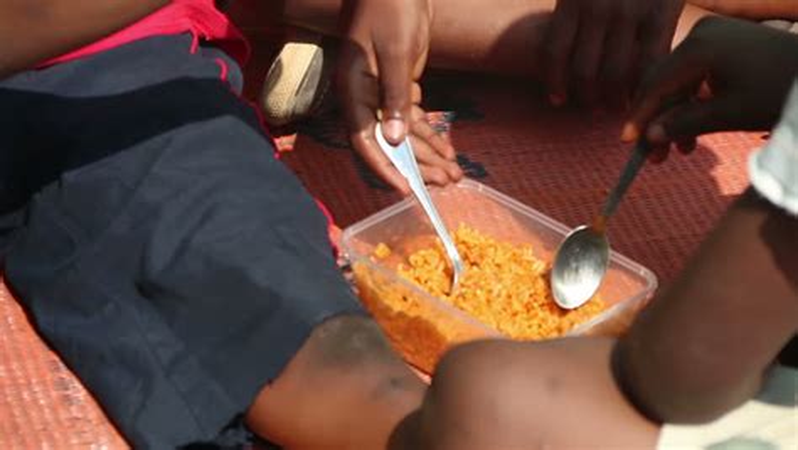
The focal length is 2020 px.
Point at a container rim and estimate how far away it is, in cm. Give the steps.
Pixel: (519, 209)
Endpoints: (347, 226), (657, 283)
Apparent size = sqrt((657 - 347)^2 + (283 - 226)^2) = 315 px
True size ≈ 23.1 cm
Depth = focal length * true size / apparent size = 2020 * 23.1 / 315 = 148.1 cm
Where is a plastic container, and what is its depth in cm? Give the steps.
Pixel: (446, 319)
Endpoints: (352, 265), (655, 278)
Apparent size = sqrt((655 - 352)^2 + (278 - 265)^2) = 303 px
True size ≈ 22.6 cm
Depth = focal length * true size / apparent size = 2020 * 22.6 / 303 = 150.7 cm
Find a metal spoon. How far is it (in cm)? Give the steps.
Pixel: (421, 196)
Endpoints: (379, 123), (462, 273)
Apparent size = sqrt((462 - 379)^2 + (273 - 123)^2) = 171 px
True size ≈ 12.7 cm
Depth = focal length * true size / apparent size = 2020 * 12.7 / 171 = 150.0 cm
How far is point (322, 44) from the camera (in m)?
1.747
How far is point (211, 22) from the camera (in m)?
1.629
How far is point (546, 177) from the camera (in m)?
1.719
